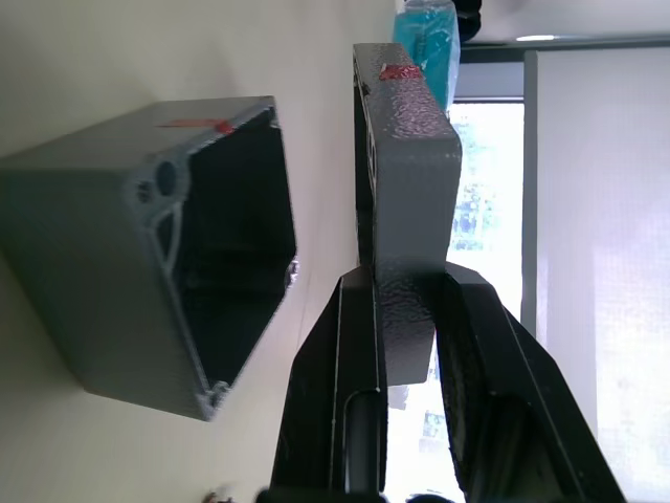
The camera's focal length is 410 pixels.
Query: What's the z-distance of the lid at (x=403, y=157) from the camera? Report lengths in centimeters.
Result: 7.3 cm.
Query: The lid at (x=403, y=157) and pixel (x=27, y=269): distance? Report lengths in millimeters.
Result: 88 mm.
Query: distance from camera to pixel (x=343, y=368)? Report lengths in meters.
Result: 0.065 m.
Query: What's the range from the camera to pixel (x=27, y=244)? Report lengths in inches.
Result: 3.6 in.
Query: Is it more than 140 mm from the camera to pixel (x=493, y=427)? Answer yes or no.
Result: No.
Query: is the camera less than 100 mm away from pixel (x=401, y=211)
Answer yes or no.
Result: Yes.
